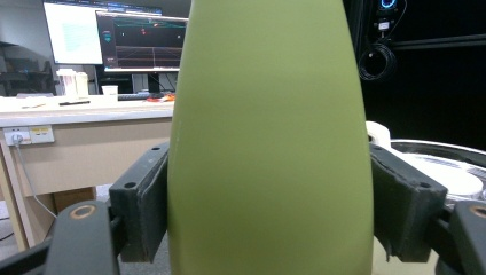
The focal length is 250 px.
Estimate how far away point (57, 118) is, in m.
1.121
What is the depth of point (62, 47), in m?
3.441
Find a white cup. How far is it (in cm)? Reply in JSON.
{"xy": [110, 88], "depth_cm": 127.4}
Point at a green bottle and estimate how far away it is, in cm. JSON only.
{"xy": [271, 195], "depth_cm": 6.4}
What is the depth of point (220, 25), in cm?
6.7
